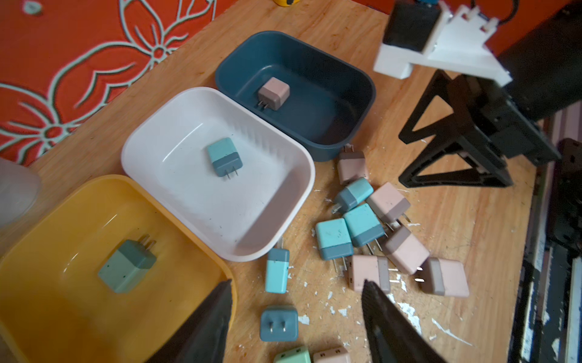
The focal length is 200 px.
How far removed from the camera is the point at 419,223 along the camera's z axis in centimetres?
30.5

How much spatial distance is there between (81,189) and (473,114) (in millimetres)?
406

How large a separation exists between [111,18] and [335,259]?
51.8 centimetres

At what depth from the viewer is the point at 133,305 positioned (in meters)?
0.26

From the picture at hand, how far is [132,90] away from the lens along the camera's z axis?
39.3cm

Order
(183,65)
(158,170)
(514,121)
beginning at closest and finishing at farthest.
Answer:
(514,121) → (158,170) → (183,65)

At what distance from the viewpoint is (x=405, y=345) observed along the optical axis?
0.198ft

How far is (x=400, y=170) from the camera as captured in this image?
0.34 m

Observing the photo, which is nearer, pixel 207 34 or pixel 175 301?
pixel 175 301

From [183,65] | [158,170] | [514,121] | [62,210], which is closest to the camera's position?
[514,121]

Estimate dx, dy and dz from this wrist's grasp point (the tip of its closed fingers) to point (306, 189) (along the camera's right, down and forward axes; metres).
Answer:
(0.015, -0.034, 0.162)

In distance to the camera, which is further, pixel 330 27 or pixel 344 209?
pixel 330 27

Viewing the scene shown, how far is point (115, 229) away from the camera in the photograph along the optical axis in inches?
11.39

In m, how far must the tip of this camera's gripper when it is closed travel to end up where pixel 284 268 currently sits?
0.16

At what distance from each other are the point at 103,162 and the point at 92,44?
0.19 m

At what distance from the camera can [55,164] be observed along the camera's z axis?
330 millimetres

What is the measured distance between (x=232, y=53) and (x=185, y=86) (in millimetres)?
126

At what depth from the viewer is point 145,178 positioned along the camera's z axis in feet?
0.94

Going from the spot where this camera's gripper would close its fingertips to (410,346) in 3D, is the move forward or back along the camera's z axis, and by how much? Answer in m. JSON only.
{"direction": "back", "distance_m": 0.035}

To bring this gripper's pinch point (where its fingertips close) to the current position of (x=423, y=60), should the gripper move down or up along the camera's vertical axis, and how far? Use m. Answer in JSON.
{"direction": "up", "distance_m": 0.133}

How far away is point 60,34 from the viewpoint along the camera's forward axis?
0.31 meters

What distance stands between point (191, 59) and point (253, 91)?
0.17m

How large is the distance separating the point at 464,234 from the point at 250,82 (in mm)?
434

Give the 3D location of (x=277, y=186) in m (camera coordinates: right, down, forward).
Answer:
(-0.027, 0.016, 0.322)

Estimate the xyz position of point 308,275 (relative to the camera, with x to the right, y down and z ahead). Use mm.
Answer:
(19, 127, 275)

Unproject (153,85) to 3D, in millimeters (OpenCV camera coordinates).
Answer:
(-277, -167, 400)

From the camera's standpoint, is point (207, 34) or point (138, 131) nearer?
point (138, 131)
